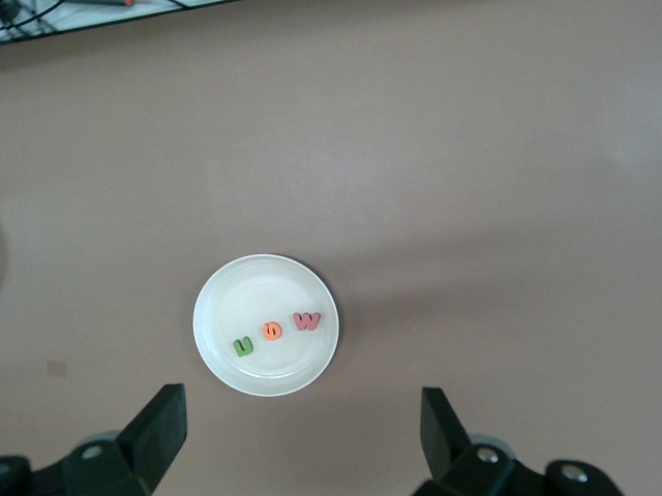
i need the depth for the spot at pixel [215, 255]
Use metres. Return JSON.
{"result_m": 0.561}
Check if the spot at pixel [352, 192] is closer to camera than the spot at pixel [473, 475]. Return JSON.
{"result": false}
What's the spatial distance between the spot at pixel [607, 331] and the spot at pixel [215, 255] (metres)? Return JSON.
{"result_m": 0.552}
Give the depth of the spot at pixel [421, 346] relative to the camera. Use metres. Return JSON.
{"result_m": 0.559}
If I'm looking through this camera, how far away is the spot at pixel [229, 318] (metres)? Return JSON.
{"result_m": 0.563}
Find the depth of the spot at pixel [112, 218]. Use metres. Return JSON.
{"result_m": 0.562}
